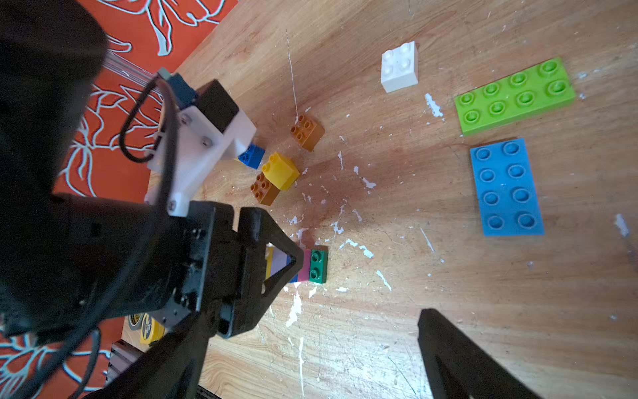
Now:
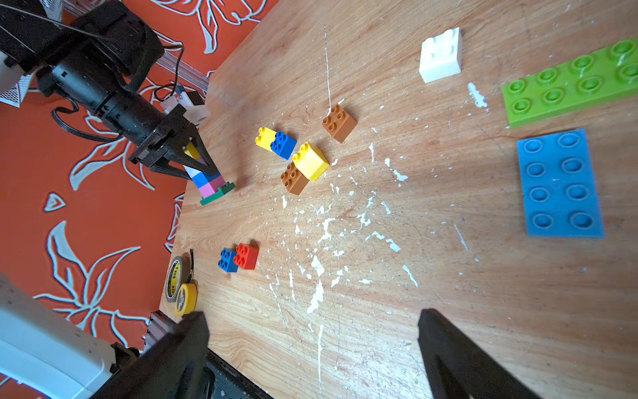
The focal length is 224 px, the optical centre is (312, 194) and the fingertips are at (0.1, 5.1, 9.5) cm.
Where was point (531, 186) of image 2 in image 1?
[485, 190]
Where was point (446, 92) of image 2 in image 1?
[406, 102]
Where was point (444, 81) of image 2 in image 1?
[404, 92]
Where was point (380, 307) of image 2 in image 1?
[358, 313]
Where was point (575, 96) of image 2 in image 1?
[515, 108]
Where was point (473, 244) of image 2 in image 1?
[438, 246]
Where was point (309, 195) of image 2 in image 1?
[281, 205]
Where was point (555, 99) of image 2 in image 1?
[499, 111]
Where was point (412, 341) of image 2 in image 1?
[390, 344]
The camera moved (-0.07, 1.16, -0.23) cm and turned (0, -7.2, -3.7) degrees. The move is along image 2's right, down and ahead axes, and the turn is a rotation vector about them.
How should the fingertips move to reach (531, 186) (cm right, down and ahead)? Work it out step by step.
In image 1: (485, 190)
Lens distortion: small
Corrected for the turn = (485, 190) rotated by (0, 7.2, 3.7) degrees = (535, 203)
Shift in y = 203 - 186 = 17 px
Pixels from centre = 203 - 194 = 9 px
Depth = (focal length × move down - pixels from centre × move ahead) / shift = (224 × 1.16 - 9 × (-0.23)) / 17 = (259.84 - (-2.07)) / 17 = 261.91 / 17 = 15.4 cm
Right of the camera ≈ 15.2 cm
Down from the camera ≈ -0.5 cm
Offset = (right, down, depth) - fingertips = (15.2, -0.5, 15.4) - (0.1, 5.1, 9.5) = (15.1, -5.6, 5.9) cm
Is that point where the fingertips would close? no
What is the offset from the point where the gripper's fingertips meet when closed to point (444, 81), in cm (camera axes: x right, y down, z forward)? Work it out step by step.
In image 1: (404, 92)
Lens distortion: small, but non-square pixels can throw off triangulation
Estimated depth ≈ 22.0 cm
Right of the camera ≈ 13.1 cm
Down from the camera ≈ -10.3 cm
Offset = (right, down, depth) - fingertips = (13.1, -10.3, 22.0) - (0.1, 5.1, 9.5) = (13.0, -15.4, 12.5) cm
Is that point where the fingertips would close? no
